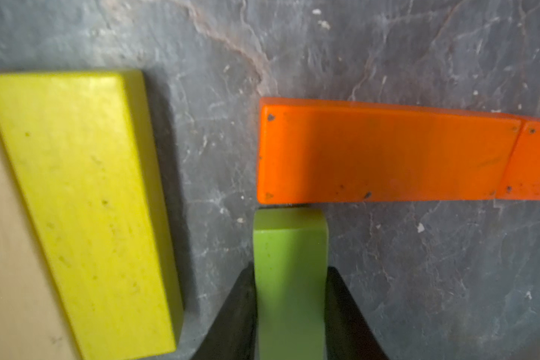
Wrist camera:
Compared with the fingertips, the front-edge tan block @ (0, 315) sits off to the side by 8.7 cm left.
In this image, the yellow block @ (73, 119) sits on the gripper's left.
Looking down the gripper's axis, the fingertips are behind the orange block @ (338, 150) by 0.6 cm.
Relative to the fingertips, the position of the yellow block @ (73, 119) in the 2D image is higher.
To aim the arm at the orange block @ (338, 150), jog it 1.4 cm right and 5.2 cm up.
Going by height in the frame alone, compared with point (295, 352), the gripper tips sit higher.
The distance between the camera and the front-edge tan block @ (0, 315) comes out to 7.5 cm.
